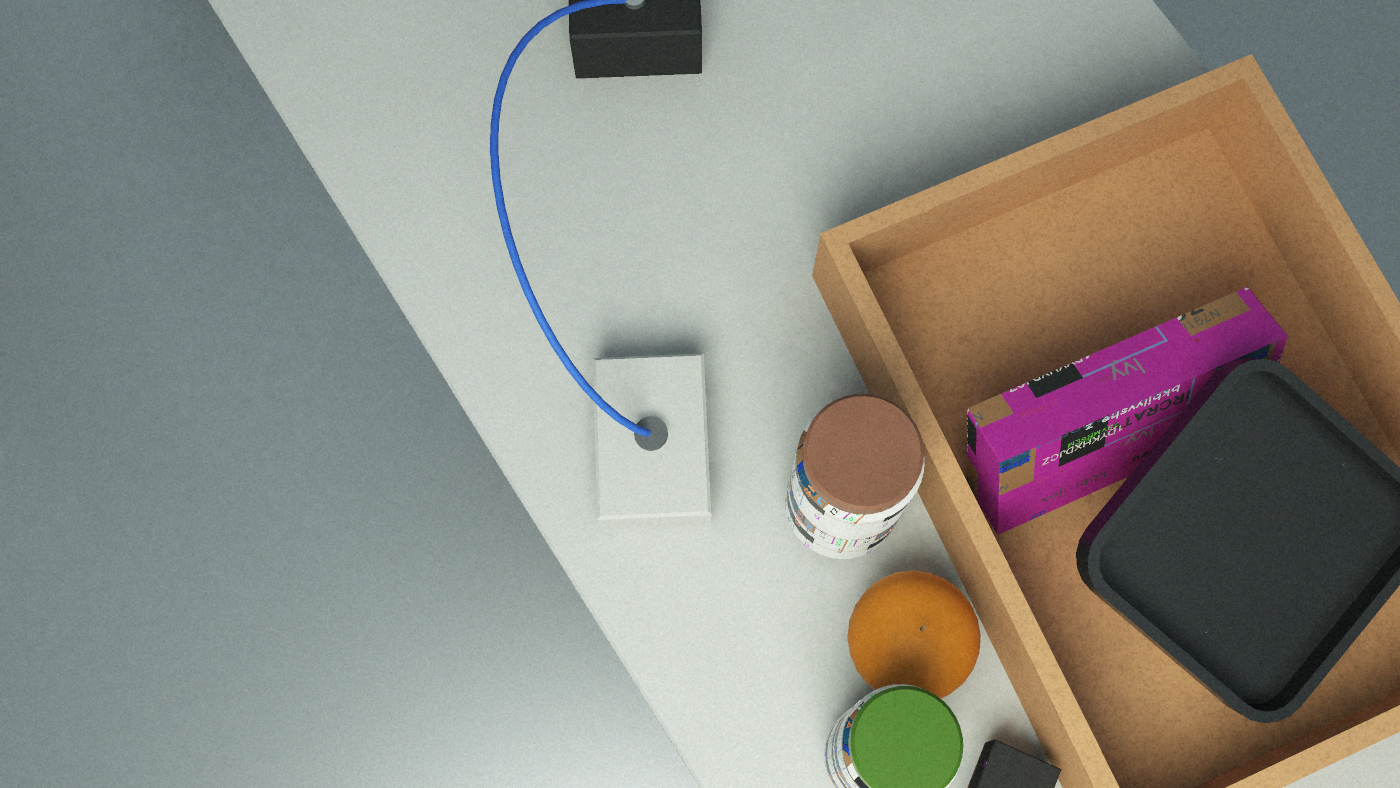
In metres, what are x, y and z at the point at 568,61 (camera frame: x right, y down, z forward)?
(-0.090, -0.227, 1.064)

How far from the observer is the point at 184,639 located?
1695mm

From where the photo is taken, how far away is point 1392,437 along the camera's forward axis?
0.982 metres

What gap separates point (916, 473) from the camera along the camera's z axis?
2.747 ft

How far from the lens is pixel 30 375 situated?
1.776 metres

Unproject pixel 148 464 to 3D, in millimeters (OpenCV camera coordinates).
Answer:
(-619, 79, 1748)

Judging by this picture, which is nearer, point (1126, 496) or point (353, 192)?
point (1126, 496)

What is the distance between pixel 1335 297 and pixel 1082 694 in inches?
11.70

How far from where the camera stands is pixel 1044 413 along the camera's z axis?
2.953 ft

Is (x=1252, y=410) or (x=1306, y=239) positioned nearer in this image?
(x=1252, y=410)

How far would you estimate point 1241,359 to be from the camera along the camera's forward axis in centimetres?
88.0

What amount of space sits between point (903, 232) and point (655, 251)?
16.5 cm

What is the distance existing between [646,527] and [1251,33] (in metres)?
1.269

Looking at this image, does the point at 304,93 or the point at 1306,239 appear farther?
the point at 304,93

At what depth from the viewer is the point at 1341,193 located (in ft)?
6.026

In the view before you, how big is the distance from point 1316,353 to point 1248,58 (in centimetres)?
19.4

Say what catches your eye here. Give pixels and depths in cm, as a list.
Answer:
- box (1104, 409): 89.6 cm
- tray (1251, 539): 89.1 cm

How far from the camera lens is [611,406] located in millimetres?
964
